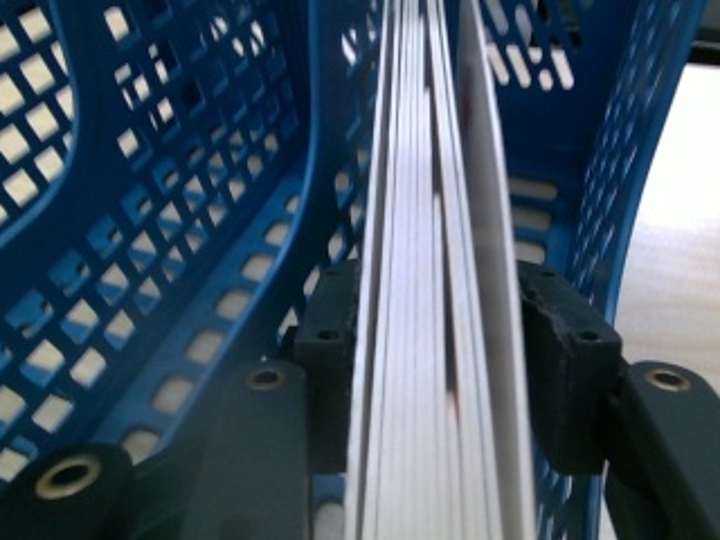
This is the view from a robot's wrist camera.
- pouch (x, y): No pouch in this image.
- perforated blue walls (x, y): 122,226
